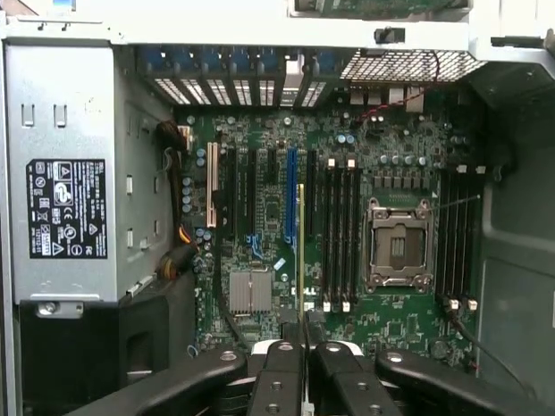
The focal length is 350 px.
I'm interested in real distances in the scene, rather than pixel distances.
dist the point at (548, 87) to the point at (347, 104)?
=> 16.8 cm
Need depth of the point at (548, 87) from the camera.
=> 26.0 cm
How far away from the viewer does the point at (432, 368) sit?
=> 9.4 cm
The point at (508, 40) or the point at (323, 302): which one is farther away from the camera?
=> the point at (323, 302)
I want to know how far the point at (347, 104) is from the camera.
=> 36.7 cm
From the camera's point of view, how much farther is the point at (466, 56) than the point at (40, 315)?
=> 4.5 cm
